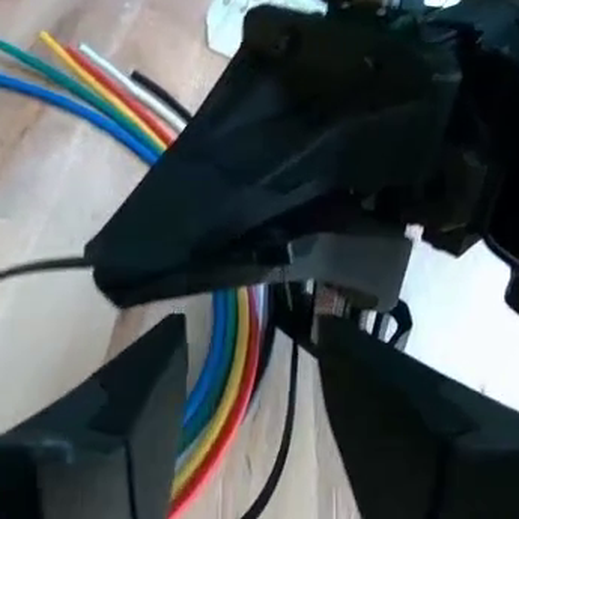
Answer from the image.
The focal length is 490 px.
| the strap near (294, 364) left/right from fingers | right 2.4 cm |
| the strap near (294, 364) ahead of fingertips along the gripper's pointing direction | 8.2 cm |
